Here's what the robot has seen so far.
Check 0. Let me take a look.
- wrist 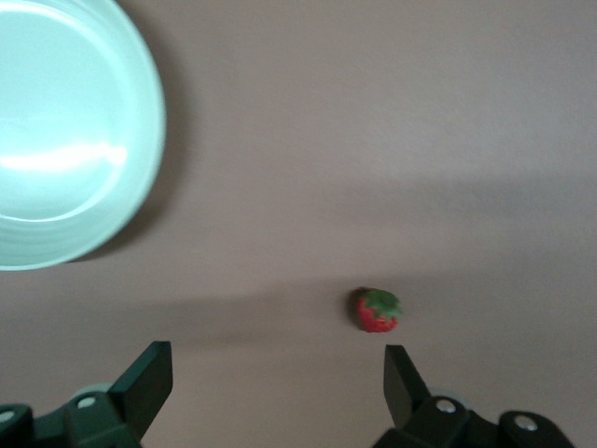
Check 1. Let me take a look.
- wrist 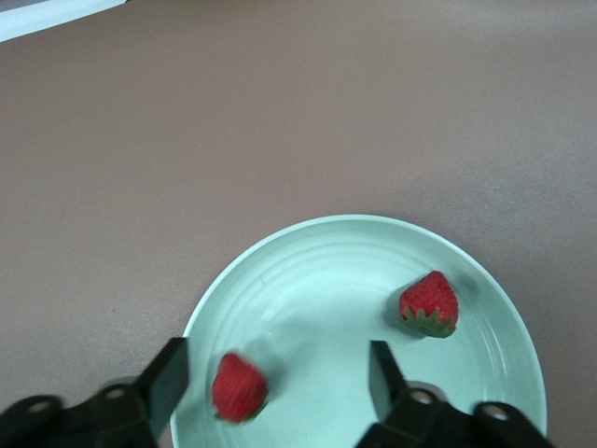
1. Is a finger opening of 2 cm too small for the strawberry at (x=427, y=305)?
yep
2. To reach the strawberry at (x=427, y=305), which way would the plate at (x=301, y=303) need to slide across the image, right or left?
right
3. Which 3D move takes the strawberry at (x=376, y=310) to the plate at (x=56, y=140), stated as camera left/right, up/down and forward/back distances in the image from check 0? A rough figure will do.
left: 22 cm / up: 12 cm / back: 1 cm
